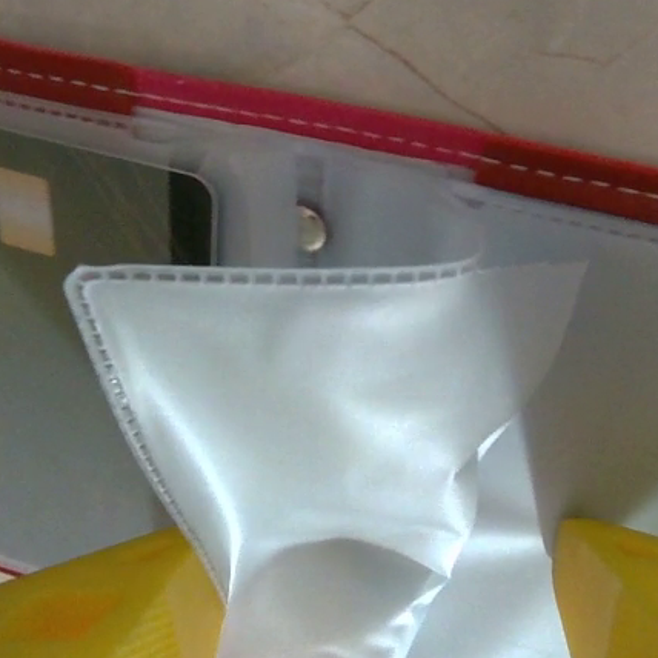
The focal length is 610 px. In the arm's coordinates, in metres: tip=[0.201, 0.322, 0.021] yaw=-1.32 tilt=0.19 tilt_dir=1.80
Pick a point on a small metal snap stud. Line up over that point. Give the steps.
Small metal snap stud: pixel (308, 228)
Going straight down, the gripper lands at: (392, 545)
Gap right in the picture ≈ -0.011 m
Gap up in the picture ≈ 0.049 m
Picture right, in the arm's axes = (cos(yaw), sin(yaw)) = (cos(-1.32), sin(-1.32)) = (0.248, -0.969)
Picture up, in the arm's axes = (-sin(yaw), cos(yaw)) = (0.969, 0.248)
Move = gap right · picture right + gap up · picture up = -0.011 · (0.248, -0.969) + 0.049 · (0.969, 0.248) = (0.045, 0.023) m
Goal = tip + move = (0.201, 0.322) + (0.045, 0.023) = (0.246, 0.345) m
Distance to move = √(0.045² + 0.023²) = 0.051 m
Lined up to begin with (within 0.02 m)? 0.051 ≥ 0.02, so no
